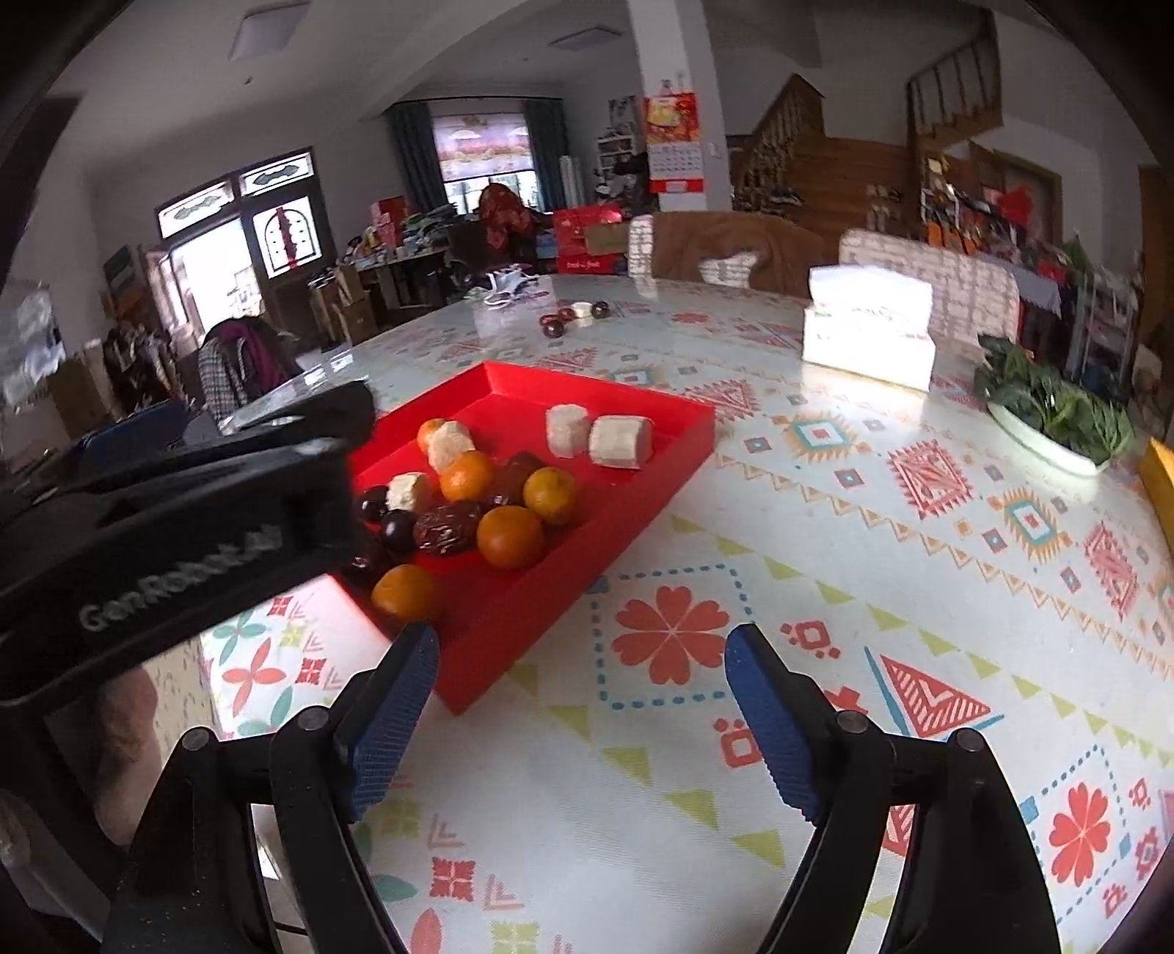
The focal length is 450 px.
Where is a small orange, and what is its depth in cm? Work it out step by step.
Location: (511, 541)
Edges: (477, 537), (543, 537)
Size in pixels = 543 − 477 = 66 px
Physical size ≈ 3.4 cm
Distance from the camera = focal length × physical size ÷ size in pixels = 450 × 3.4 ÷ 66 = 23.2 cm
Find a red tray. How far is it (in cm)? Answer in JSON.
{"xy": [499, 610], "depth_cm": 17.3}
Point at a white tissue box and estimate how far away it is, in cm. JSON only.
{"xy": [878, 352], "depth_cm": 34.5}
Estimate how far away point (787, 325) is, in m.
0.505
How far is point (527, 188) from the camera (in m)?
5.354
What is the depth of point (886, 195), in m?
2.248
